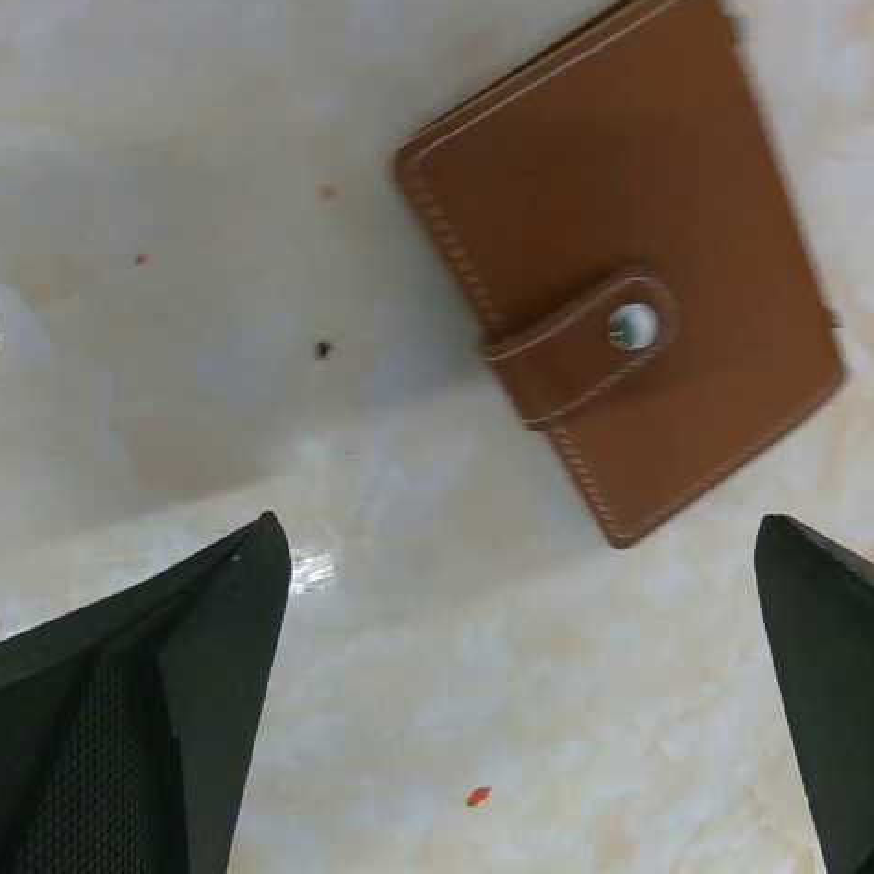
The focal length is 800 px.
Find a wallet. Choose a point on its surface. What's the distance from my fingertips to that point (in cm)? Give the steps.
Where the fingertips would meet: pixel (520, 535), depth ~ 14.9 cm
Wallet: pixel (590, 183), depth ~ 15.4 cm
Forward = object depth - fingertip depth = 15.4 - 14.9 = 0.5 cm
Right of the fingertips ~ 1.4 cm
Down from the fingertips ~ -6.7 cm
Distance = sqrt(forward**2 + right**2 + down**2) = sqrt(0.5**2 + 1.4**2 + (-6.7)**2) = 6.9 cm
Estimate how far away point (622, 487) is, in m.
0.180
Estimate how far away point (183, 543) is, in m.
0.163
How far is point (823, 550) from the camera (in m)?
0.120
